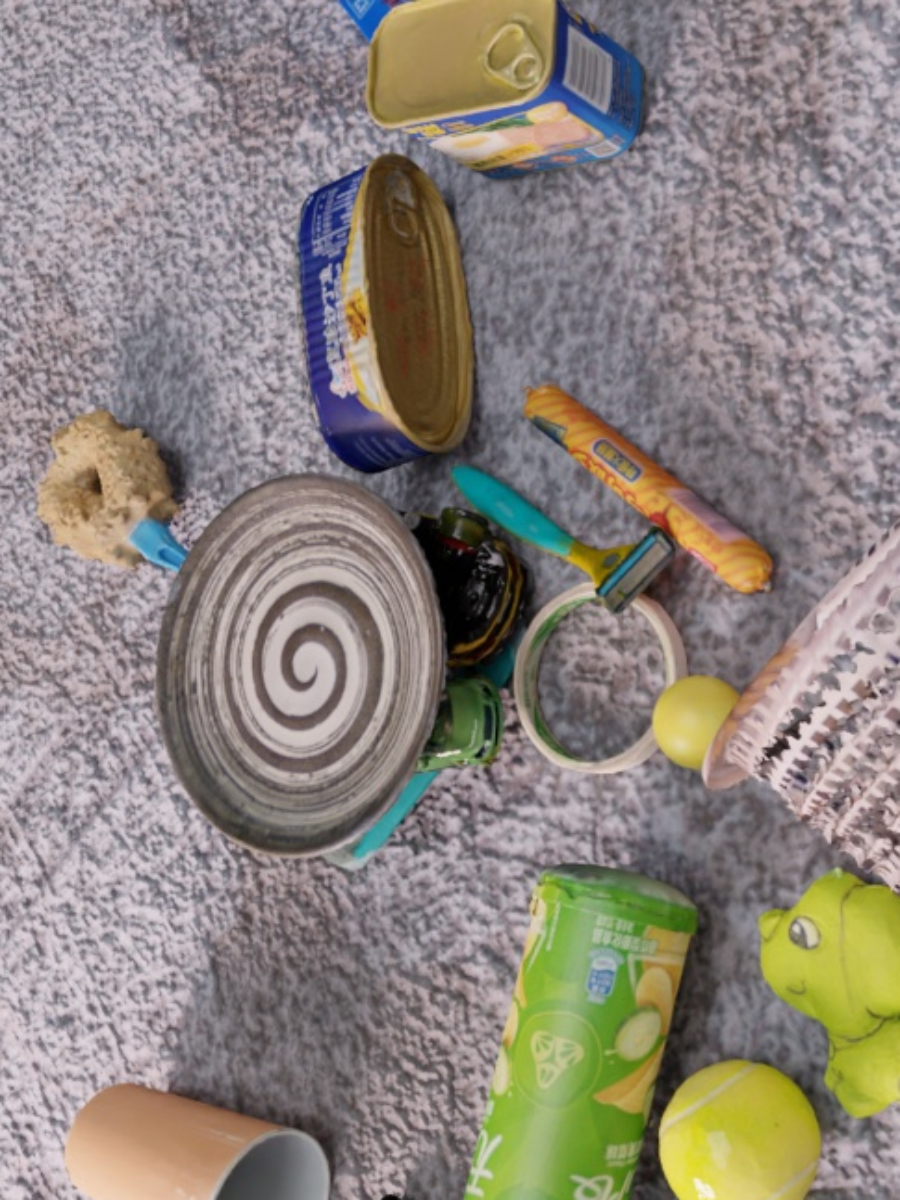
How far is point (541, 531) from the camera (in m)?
0.763
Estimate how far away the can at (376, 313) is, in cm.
81.4
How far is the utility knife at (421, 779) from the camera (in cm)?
81.7
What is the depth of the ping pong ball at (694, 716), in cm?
72.4
